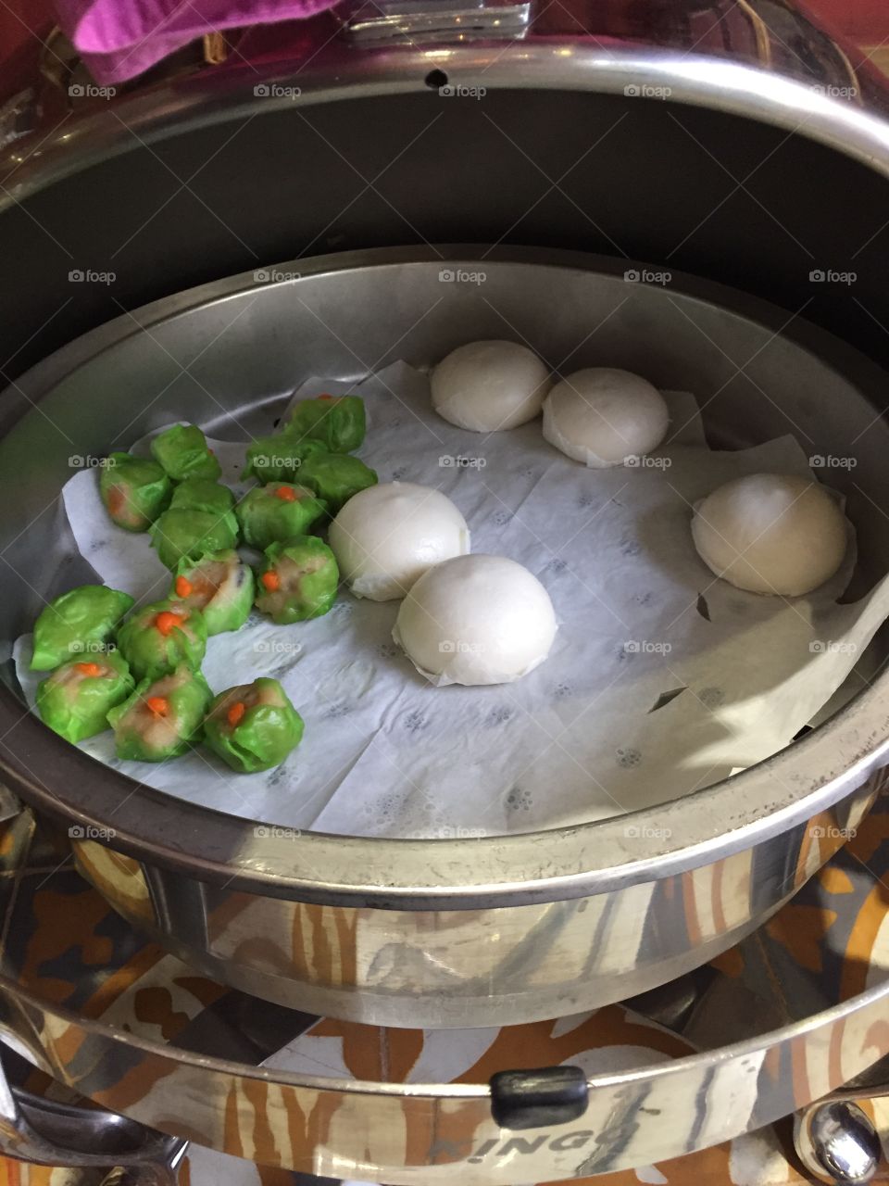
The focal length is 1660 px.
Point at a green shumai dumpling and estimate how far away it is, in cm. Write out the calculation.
Location: (77, 624)
Endpoints: (31, 657), (128, 593)
Apparent size = sqrt((128 - 31)^2 + (657 - 593)^2) = 116 px
Real size ≈ 4.5 cm
Depth = focal length * real size / apparent size = 1660 * 4.5 / 116 = 64.4 cm
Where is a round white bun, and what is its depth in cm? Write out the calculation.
Location: (475, 622)
Endpoints: (393, 631), (555, 614)
Apparent size = sqrt((555 - 393)^2 + (631 - 614)^2) = 163 px
Real size ≈ 6.3 cm
Depth = focal length * real size / apparent size = 1660 * 6.3 / 163 = 64.2 cm
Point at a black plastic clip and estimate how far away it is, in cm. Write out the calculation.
Location: (538, 1097)
Endpoints: (491, 1103), (587, 1090)
Apparent size = sqrt((587 - 491)^2 + (1103 - 1090)^2) = 97 px
Real size ≈ 3.0 cm
Depth = focal length * real size / apparent size = 1660 * 3.0 / 97 = 51.3 cm
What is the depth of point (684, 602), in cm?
66.6
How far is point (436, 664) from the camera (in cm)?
63.8
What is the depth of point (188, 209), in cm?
69.6
